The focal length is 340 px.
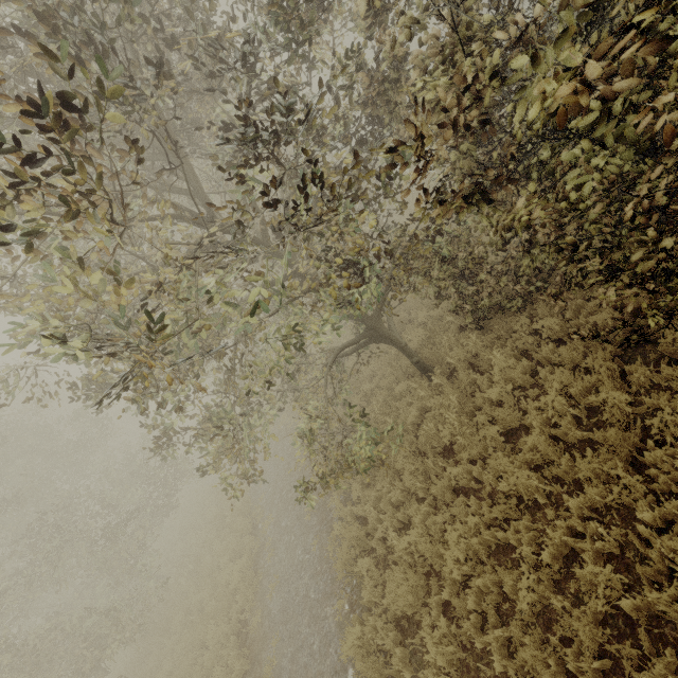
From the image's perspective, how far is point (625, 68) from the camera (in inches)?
61.4

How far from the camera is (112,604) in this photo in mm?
12453

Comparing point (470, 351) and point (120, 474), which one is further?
point (120, 474)

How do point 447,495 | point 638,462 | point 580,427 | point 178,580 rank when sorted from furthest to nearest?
point 178,580, point 447,495, point 580,427, point 638,462

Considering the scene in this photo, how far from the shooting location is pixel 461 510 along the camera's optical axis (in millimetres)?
6168

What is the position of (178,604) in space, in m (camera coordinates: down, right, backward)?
(10.20, -6.17, -13.03)

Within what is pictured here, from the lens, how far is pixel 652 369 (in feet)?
16.5

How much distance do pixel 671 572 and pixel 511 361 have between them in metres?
3.75

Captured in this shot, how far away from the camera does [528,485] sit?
17.4 ft

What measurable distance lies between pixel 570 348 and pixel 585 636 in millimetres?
4167

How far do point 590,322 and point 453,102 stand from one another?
5708mm

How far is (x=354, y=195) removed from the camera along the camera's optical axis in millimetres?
5012

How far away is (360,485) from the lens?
8.80 metres

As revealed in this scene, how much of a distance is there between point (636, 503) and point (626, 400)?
57.9 inches

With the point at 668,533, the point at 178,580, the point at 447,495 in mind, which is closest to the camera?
the point at 668,533

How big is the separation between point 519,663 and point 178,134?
1045cm

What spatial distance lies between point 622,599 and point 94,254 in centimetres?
615

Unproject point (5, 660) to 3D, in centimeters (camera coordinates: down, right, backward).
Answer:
(921, -954, -971)

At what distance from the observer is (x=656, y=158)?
2986 millimetres

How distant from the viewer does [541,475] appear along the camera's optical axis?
5.54 m

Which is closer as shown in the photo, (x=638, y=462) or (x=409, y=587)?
(x=638, y=462)

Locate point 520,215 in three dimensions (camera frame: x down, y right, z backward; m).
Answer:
(-1.04, 1.54, -2.87)

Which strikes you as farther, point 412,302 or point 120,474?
point 120,474
